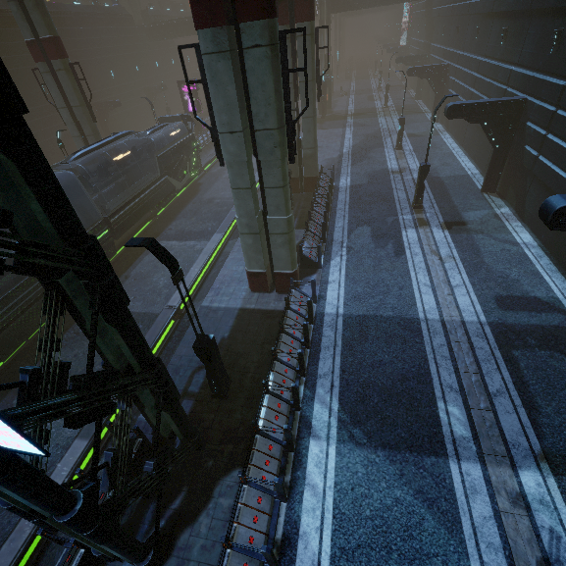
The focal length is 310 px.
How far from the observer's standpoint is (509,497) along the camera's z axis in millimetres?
7225

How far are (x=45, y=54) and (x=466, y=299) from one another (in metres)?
27.2

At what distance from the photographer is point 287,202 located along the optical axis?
11.2 metres

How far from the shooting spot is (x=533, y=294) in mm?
12288

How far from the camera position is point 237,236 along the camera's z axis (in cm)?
1981

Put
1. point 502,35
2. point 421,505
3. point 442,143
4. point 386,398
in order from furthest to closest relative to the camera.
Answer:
point 442,143
point 502,35
point 386,398
point 421,505

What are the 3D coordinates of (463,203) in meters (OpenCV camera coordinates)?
(10.44, -4.58, 18.62)

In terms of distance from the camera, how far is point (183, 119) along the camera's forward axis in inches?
1001

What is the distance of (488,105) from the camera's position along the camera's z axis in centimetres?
1666

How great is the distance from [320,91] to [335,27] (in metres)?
69.6

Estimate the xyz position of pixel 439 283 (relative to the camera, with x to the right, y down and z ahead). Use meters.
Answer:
(6.53, 0.02, 13.30)

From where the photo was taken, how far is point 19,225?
14.7ft

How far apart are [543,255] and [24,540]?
67.6 ft

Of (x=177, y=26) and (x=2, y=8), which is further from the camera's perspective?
(x=177, y=26)

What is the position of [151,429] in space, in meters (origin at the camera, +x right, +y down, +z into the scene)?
(-3.67, 4.09, 8.56)

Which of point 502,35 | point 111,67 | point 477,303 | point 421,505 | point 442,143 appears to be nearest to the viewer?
point 421,505

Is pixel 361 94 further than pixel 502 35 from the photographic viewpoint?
Yes

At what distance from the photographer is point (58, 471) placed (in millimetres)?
8896

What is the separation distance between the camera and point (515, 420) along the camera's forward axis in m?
8.61

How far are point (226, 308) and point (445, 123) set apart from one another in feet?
99.1

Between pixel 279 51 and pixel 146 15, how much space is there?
5824cm

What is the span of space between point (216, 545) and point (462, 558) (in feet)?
17.2

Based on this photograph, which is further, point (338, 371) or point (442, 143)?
point (442, 143)
